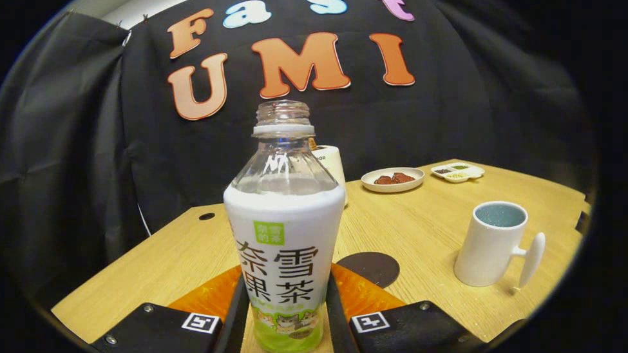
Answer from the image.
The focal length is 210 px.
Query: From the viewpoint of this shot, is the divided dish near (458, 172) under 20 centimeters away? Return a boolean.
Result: false
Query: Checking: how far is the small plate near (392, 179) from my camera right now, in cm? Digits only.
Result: 58.5
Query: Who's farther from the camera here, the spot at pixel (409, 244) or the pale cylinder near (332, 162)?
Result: pale cylinder near (332, 162)
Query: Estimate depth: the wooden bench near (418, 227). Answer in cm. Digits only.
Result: 32.4
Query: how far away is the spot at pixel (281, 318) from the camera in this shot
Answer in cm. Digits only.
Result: 9.8
